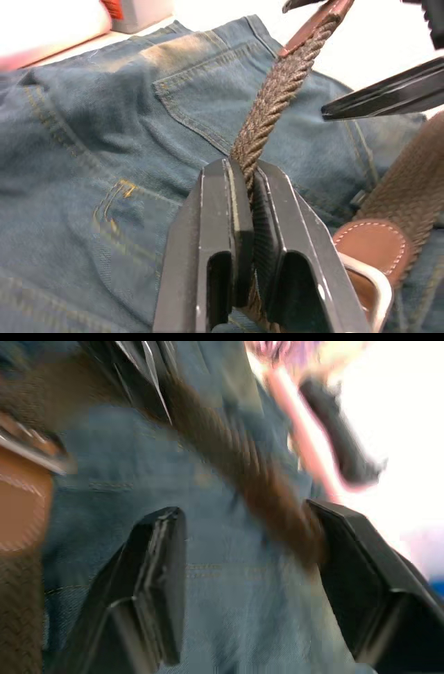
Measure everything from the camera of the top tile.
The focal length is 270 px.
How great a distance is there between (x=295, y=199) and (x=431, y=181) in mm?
123

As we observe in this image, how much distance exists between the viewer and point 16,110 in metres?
0.182

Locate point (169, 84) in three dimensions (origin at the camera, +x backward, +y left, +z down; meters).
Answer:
(-0.258, 0.049, -0.076)

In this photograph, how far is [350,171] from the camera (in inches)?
7.40

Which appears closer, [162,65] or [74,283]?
[74,283]

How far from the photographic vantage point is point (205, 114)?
0.248 metres

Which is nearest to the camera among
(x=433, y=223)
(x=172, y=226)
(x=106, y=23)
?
(x=172, y=226)

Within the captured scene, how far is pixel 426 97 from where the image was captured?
0.115m

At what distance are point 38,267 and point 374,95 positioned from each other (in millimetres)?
197

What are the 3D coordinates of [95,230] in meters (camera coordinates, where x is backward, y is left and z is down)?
(-0.169, 0.078, 0.040)

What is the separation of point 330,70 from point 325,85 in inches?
2.27

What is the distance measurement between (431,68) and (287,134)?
115mm

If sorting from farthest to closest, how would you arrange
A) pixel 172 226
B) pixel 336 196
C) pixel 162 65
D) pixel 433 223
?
1. pixel 162 65
2. pixel 336 196
3. pixel 433 223
4. pixel 172 226

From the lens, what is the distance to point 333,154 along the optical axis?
7.95 inches

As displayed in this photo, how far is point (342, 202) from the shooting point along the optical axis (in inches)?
6.76

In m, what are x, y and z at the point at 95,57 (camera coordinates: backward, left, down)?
(-0.333, 0.153, -0.132)

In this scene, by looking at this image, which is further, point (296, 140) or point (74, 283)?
point (296, 140)

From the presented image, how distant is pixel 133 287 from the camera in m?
0.140

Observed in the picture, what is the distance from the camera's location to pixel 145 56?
0.858 ft

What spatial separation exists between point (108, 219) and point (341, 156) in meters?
0.166

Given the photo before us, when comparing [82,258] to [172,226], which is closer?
[172,226]

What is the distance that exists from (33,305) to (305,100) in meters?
0.249

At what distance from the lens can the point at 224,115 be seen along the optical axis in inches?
9.72
